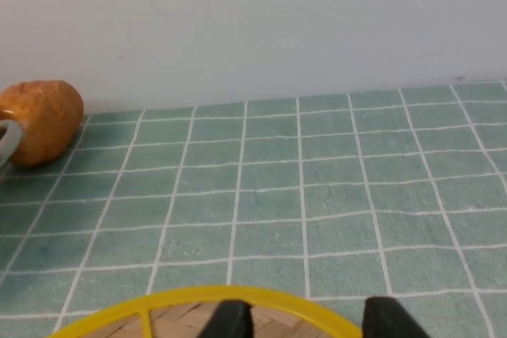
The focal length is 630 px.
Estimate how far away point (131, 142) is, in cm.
48.7
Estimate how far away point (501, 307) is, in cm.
31.2
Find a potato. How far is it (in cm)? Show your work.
Location: (41, 103)
Endpoints: (20, 83), (60, 154)
Size in the image = sqrt((60 - 20)^2 + (154 - 83)^2) = 81 px
Actual size: about 5.8 cm
Distance = focal length * actual size / size in the image = 630 * 5.8 / 81 = 45.1 cm
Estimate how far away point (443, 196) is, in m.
0.393
